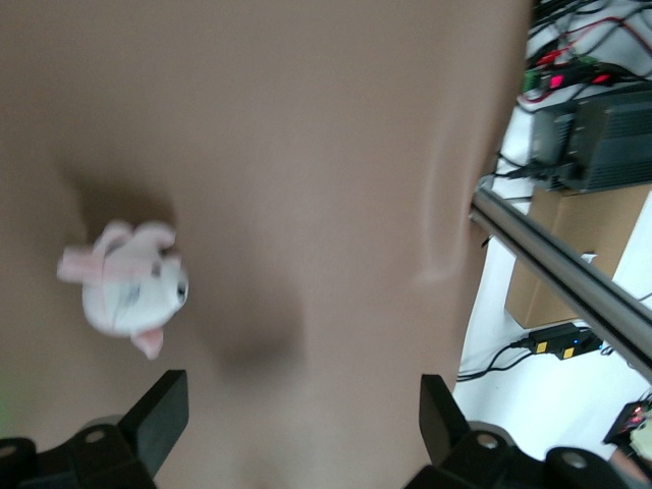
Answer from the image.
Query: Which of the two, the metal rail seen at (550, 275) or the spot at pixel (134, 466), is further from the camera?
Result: Farther: the metal rail seen at (550, 275)
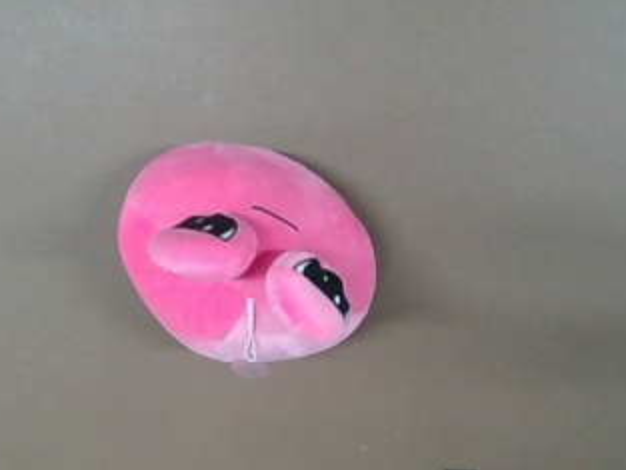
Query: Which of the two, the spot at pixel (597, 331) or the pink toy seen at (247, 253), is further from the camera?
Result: Farther: the spot at pixel (597, 331)
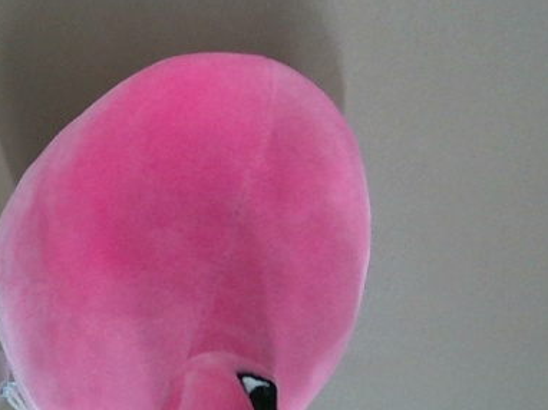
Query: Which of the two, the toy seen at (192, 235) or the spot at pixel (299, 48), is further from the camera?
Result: Farther: the spot at pixel (299, 48)
